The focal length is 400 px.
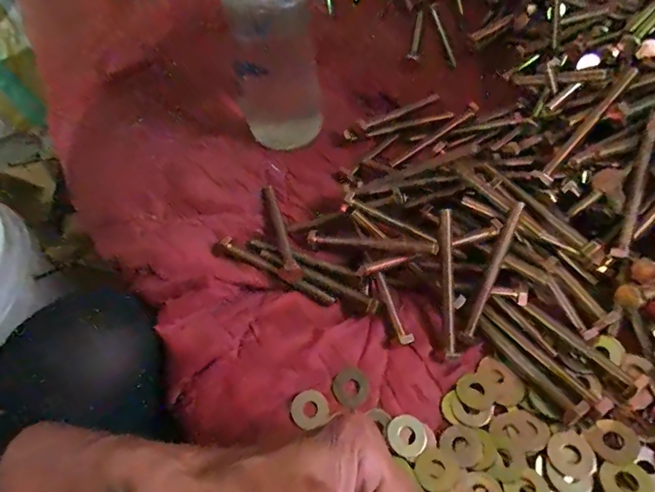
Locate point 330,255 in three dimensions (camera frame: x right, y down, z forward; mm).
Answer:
(2, 7, 306)

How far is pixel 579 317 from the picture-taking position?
0.281 m

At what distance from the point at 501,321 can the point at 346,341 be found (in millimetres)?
113

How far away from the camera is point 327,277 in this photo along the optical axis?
0.302 meters

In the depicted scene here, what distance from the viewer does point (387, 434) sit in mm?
257

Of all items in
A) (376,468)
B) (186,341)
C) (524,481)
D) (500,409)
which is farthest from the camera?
(186,341)

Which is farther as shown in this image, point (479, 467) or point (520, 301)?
point (520, 301)

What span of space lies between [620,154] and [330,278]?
0.227m

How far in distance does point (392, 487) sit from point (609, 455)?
140 mm

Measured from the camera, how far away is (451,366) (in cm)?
27.7

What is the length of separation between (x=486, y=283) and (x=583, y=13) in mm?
315

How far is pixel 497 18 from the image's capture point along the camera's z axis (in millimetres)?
438

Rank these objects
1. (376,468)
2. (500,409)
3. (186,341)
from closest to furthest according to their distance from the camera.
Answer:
1. (376,468)
2. (500,409)
3. (186,341)

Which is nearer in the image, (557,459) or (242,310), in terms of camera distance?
(557,459)

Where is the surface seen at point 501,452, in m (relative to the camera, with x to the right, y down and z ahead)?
(0.105, 0.125, 0.244)

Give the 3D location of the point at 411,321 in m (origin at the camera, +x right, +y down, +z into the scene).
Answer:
(0.061, 0.055, 0.290)

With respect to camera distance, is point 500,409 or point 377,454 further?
point 500,409

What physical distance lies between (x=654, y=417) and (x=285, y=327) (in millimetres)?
241

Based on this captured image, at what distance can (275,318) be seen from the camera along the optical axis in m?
0.292

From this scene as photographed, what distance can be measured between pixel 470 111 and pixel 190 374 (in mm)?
331

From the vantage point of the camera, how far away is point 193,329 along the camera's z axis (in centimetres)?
29.0

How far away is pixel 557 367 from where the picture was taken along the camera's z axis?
0.273 m

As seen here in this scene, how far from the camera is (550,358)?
277 millimetres
